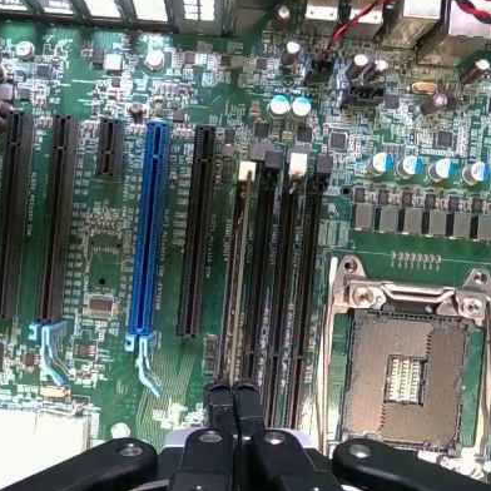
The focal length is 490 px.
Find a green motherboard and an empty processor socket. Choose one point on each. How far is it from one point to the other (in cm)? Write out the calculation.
Green motherboard: pixel (105, 216), depth ≈ 22.0 cm
Empty processor socket: pixel (412, 361), depth ≈ 21.3 cm
Offset in the image plane ≈ 14.9 cm
Depth offset = 22.0 − 21.3 = 0.7 cm
Distance = √(offset in the image plane² + depth offset²) = √(14.9² + 0.7²) = 14.9 cm
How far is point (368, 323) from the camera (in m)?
0.213
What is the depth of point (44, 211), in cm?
21.2
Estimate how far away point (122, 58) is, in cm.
21.8
